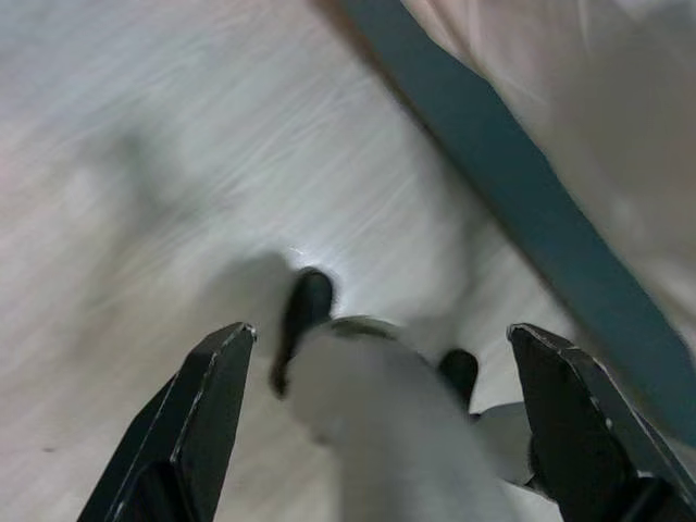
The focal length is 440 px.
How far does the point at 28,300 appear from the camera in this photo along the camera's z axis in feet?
1.834

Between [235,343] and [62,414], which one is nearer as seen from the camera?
[235,343]

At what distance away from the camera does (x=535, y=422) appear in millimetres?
101

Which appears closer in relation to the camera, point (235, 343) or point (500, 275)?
point (235, 343)

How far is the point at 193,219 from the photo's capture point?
0.601m

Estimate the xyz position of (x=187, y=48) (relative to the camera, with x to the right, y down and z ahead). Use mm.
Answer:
(-214, -282, 587)

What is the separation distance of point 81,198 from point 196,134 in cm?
17.0

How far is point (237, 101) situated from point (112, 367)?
39.3cm

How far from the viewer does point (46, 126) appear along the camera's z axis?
22.13 inches

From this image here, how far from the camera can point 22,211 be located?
1.834 feet

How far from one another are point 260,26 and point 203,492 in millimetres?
669

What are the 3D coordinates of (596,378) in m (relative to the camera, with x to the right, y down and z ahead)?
(0.047, 0.023, 0.084)

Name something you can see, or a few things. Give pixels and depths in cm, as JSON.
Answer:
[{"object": "wood floor", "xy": [164, 132], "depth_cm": 58.9}]

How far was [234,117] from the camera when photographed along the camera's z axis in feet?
1.967

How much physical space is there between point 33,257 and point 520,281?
70.5 cm

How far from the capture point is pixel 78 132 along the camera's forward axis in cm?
57.2

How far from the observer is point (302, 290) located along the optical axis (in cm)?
60.3
